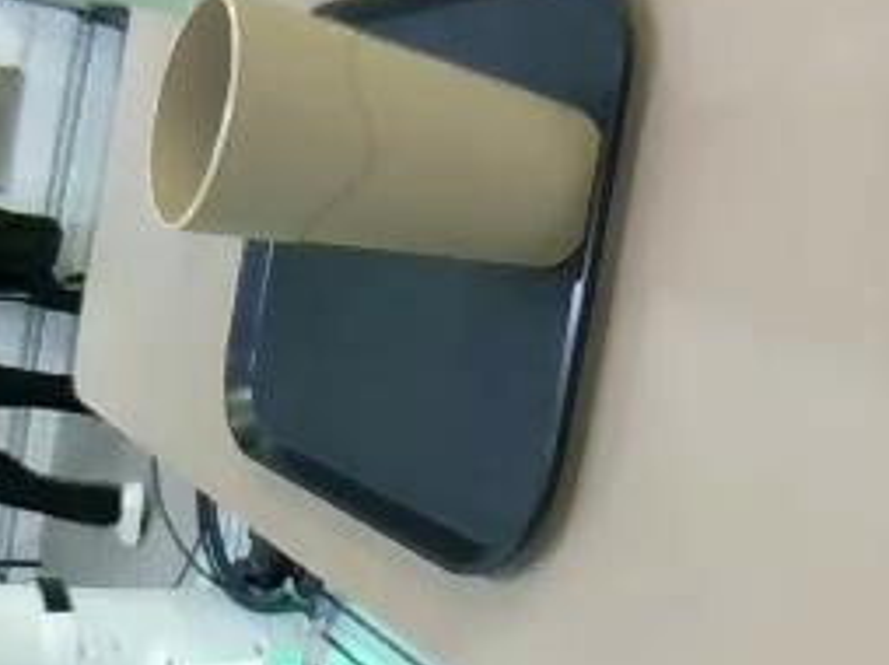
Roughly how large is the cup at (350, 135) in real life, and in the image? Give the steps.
Physical size ≈ 16.4 cm
Edge pixels: (160, 104), (592, 176)
Size in the image = √((592 − 160)² + (176 − 104)²) = 438 px
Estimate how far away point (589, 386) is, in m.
0.47
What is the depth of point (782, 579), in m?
0.38
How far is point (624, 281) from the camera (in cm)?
46.0
